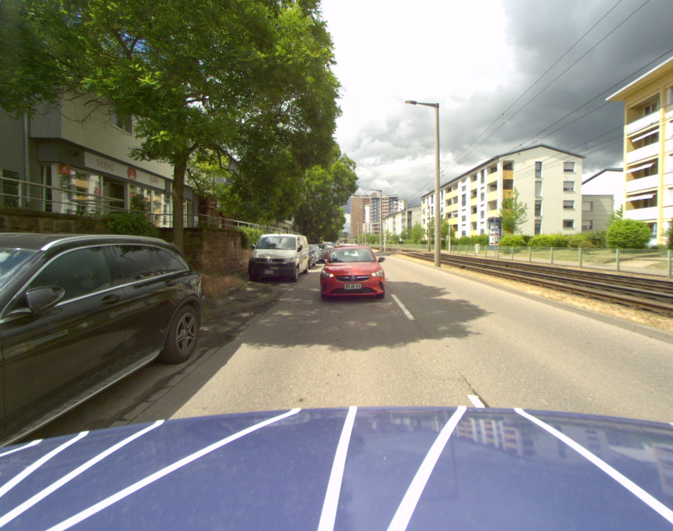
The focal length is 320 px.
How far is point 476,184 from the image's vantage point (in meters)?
51.9

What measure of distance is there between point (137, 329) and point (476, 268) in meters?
19.8

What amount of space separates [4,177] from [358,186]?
28392 millimetres

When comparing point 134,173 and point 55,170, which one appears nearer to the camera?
point 55,170

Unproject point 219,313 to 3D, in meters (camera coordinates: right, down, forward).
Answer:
(-2.52, 1.03, 7.29)

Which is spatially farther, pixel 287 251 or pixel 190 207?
pixel 190 207

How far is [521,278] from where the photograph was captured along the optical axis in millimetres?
14308

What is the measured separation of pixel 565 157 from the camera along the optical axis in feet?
140

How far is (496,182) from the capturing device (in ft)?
154

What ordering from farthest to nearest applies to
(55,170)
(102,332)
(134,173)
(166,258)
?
1. (134,173)
2. (55,170)
3. (166,258)
4. (102,332)

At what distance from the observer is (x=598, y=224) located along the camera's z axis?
1759 inches

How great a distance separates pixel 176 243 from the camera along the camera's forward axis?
8.87 m

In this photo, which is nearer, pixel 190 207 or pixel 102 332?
pixel 102 332

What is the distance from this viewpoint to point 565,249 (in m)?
30.7

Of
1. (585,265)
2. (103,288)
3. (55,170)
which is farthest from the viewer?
(585,265)

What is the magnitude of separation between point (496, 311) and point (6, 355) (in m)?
7.70

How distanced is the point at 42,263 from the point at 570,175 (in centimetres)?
5524

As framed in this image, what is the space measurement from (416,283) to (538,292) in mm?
4028

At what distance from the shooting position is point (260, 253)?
12850mm

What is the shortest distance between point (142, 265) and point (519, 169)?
50.1m

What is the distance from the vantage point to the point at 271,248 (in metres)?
14.4

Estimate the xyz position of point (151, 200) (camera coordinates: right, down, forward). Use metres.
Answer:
(-8.34, -3.01, 15.02)

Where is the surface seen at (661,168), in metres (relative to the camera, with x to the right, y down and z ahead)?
(26.02, -7.78, 23.89)
